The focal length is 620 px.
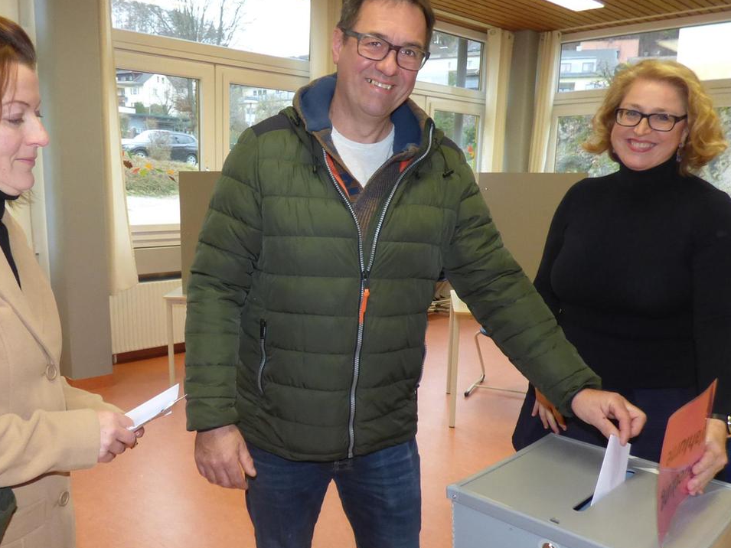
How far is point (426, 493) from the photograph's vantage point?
9.00 ft

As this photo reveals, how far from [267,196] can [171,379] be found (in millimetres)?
3090

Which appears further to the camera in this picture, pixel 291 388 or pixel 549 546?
pixel 291 388

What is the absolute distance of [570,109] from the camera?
714 centimetres

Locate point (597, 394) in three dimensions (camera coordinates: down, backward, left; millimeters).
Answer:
(223, -1204, -425)

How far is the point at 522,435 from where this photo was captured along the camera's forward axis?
5.29ft

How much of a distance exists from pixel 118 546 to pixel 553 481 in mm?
1760

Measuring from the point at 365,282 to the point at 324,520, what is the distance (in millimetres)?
1647

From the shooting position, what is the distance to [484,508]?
1017mm

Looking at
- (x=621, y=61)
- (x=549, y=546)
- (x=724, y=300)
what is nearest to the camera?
(x=549, y=546)

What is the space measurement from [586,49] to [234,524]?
6.47m

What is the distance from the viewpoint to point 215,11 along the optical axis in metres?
4.70

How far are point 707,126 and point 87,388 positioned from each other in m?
3.55

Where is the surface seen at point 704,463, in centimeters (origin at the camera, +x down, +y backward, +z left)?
(32, -111, -56)

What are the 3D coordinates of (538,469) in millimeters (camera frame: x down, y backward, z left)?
(349, -1151, -305)

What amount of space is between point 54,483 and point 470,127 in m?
6.77

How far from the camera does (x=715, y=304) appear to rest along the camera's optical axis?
1.44 m

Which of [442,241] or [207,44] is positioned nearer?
[442,241]

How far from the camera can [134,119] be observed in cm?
430

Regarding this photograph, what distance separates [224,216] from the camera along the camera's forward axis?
3.63 feet

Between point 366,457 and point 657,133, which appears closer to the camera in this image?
point 366,457

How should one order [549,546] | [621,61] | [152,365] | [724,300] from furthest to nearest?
[621,61], [152,365], [724,300], [549,546]

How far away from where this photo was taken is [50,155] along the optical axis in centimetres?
369
